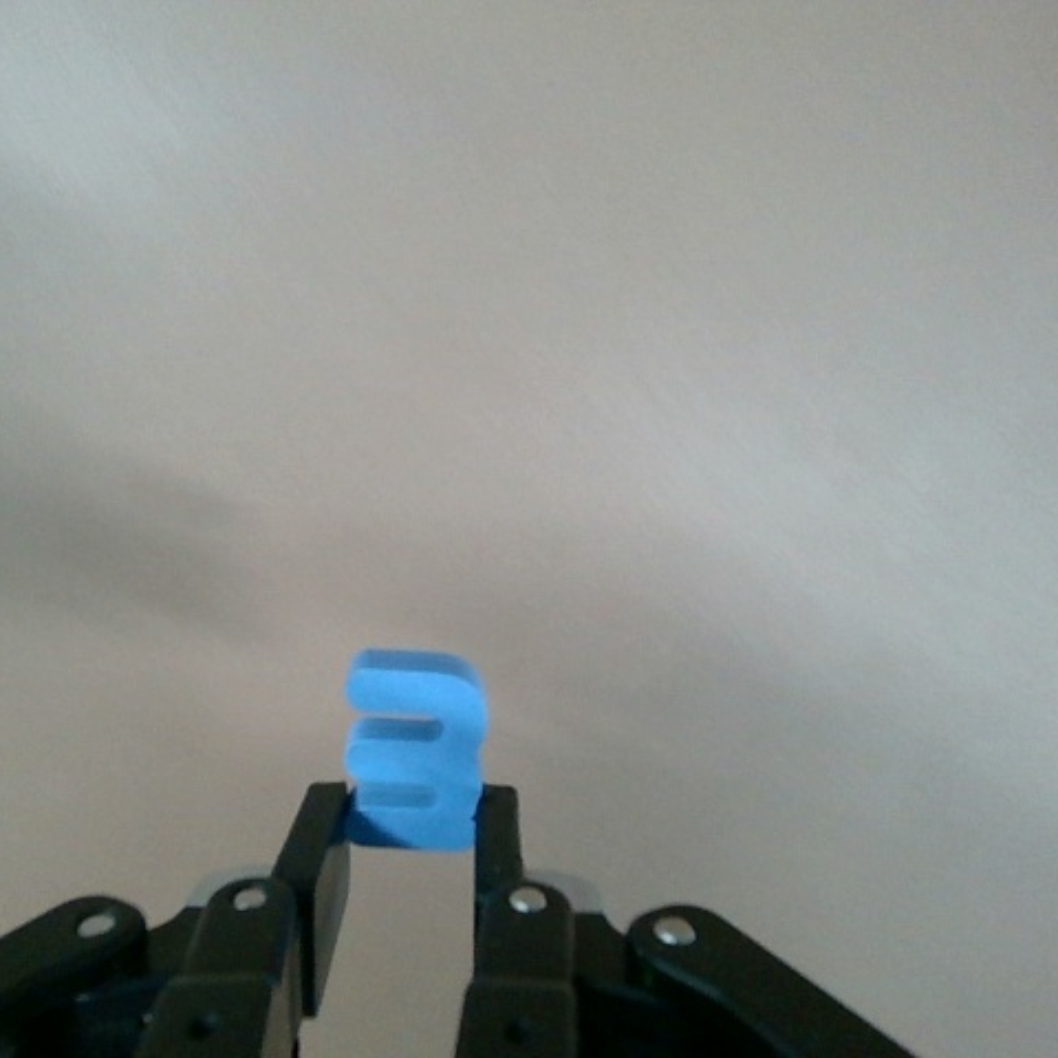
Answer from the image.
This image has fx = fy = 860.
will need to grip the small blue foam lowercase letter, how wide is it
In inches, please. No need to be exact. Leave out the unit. 1
